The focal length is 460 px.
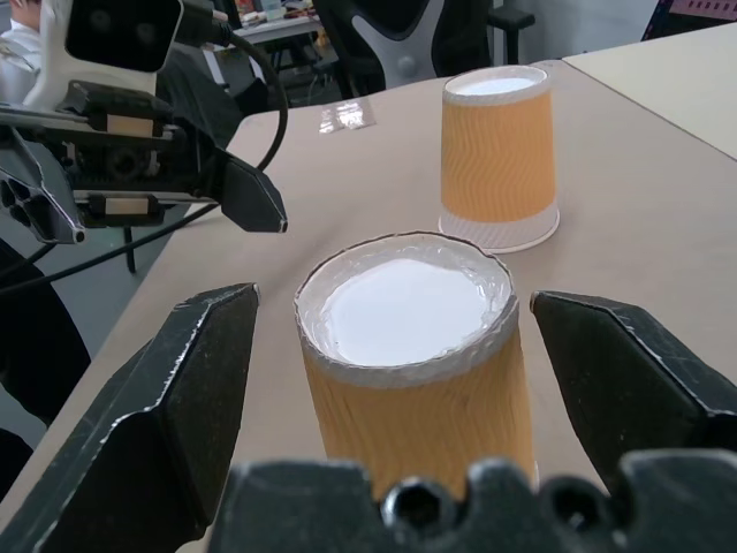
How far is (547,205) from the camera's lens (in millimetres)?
242

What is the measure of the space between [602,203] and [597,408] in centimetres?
23.2

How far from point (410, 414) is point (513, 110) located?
17.4 centimetres

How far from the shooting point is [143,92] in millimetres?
202

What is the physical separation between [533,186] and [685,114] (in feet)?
0.74

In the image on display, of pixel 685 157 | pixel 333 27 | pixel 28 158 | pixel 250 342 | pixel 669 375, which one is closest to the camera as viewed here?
pixel 669 375

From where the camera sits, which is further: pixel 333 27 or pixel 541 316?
pixel 333 27

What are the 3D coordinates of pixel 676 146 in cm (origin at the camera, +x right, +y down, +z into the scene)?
(22.0, -8.9, 31.9)

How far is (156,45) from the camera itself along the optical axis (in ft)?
0.66

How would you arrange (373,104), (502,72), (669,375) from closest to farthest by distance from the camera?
(669,375) → (502,72) → (373,104)

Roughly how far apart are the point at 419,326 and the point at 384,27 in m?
1.20

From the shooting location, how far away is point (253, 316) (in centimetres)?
10.3

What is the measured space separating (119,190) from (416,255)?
0.15 m

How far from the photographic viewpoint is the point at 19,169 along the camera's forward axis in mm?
144

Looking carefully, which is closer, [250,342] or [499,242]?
[250,342]

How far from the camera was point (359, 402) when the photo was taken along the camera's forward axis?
95 millimetres

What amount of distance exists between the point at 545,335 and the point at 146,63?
0.21 meters

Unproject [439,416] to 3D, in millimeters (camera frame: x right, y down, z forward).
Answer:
(15, 29, 93)

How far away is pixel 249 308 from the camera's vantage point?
0.10 meters

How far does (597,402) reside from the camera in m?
0.08

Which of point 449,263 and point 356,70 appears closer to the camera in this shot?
point 449,263

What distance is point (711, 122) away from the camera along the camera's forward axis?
33.9 cm

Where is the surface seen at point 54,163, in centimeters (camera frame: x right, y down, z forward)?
(-10.0, -3.6, 14.5)
